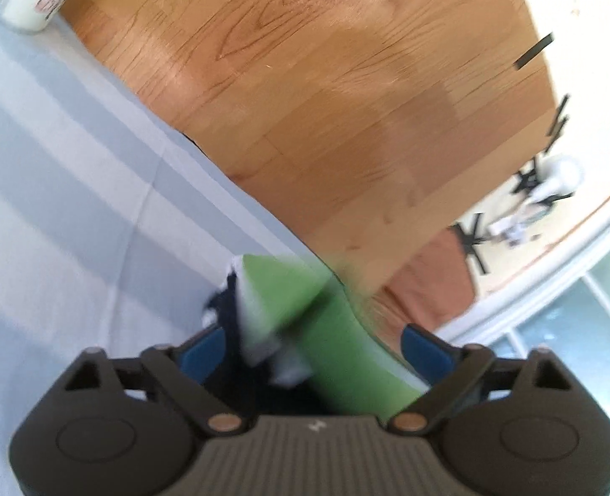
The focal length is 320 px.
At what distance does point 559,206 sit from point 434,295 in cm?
42.9

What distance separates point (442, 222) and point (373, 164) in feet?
0.650

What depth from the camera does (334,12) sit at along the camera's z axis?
31.4cm

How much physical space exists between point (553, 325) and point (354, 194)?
65.0 cm

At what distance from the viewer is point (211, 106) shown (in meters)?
0.376

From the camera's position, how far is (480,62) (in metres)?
0.372

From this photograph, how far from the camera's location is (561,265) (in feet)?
2.202

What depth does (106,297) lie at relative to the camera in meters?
0.152

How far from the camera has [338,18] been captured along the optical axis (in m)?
0.321

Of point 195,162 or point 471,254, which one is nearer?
point 195,162

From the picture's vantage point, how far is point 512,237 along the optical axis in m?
0.553

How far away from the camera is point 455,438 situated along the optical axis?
0.049 meters

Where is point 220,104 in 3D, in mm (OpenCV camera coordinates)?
(-115, -192, 378)

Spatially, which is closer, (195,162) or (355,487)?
(355,487)

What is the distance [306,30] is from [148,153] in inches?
9.75

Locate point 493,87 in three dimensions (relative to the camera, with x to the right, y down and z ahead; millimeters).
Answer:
(312, -270, 402)

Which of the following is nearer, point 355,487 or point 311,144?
point 355,487
